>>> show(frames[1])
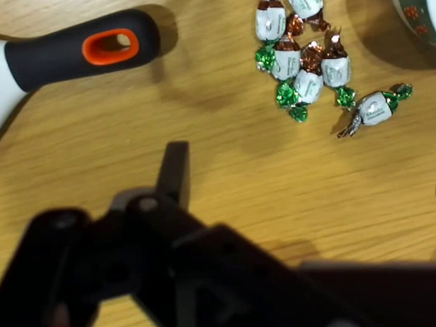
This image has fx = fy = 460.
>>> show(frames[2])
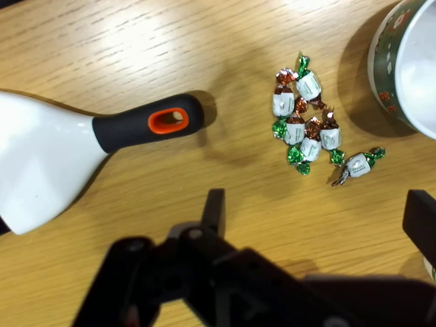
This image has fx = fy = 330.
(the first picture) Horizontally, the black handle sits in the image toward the left.
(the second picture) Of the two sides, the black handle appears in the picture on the left.
